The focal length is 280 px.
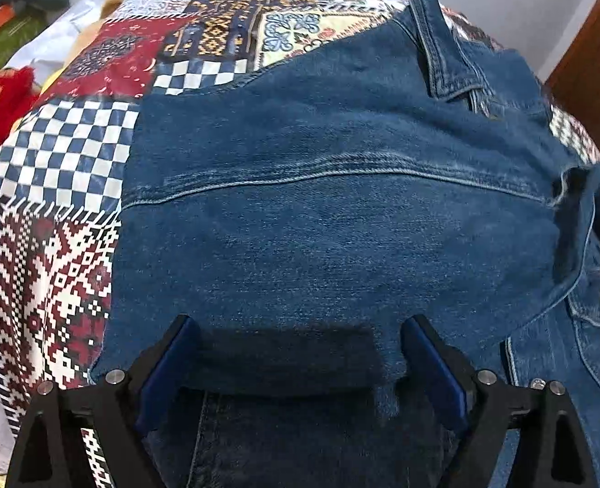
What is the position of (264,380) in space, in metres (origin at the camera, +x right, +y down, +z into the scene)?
(-0.014, 0.056, 0.106)

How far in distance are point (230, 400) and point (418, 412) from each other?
8.0 centimetres

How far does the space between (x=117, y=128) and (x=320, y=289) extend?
20.1 centimetres

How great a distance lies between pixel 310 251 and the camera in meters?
0.122

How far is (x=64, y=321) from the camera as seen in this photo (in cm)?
13.0

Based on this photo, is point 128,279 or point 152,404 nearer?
point 152,404

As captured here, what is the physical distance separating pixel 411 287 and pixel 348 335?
36 mm

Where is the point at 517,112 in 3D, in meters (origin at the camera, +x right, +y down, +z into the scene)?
(0.199, -0.119, 0.178)

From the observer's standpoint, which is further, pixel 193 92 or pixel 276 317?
pixel 193 92

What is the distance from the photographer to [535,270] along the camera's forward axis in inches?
4.96

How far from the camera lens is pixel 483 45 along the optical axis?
0.599ft

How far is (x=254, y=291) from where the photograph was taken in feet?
0.390

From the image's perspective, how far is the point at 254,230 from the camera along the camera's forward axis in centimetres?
13.0

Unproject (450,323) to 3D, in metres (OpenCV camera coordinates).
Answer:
(0.068, 0.036, 0.111)

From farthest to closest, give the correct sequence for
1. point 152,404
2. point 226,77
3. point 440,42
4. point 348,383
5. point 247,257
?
1. point 226,77
2. point 440,42
3. point 247,257
4. point 348,383
5. point 152,404

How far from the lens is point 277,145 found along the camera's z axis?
0.148 m

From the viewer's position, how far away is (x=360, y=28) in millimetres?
195

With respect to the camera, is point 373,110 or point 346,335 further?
point 373,110

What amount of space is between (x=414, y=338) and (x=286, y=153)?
110mm

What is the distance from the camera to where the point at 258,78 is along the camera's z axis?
6.98 inches

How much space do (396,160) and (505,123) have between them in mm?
133

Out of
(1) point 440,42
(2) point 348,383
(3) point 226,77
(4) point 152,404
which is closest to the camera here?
(4) point 152,404

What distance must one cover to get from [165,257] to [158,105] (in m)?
0.125
